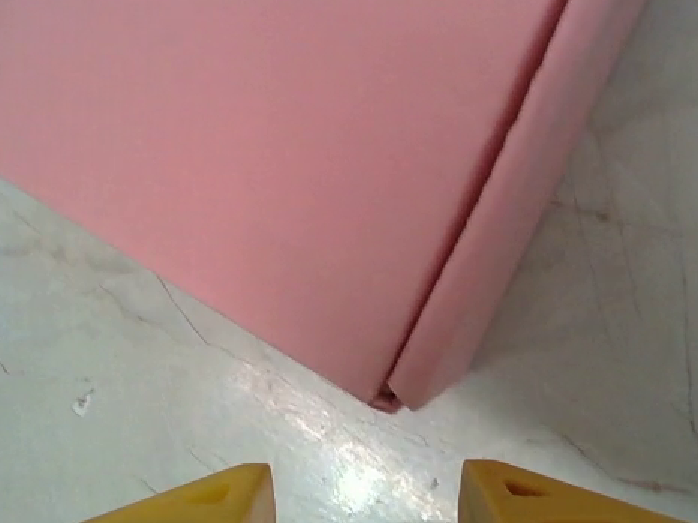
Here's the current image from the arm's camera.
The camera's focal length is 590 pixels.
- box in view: yep
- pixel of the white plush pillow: not in this picture
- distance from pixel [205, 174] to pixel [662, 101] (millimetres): 88
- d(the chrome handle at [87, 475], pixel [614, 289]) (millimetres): no chrome handle in this image
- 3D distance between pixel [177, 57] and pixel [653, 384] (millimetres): 110
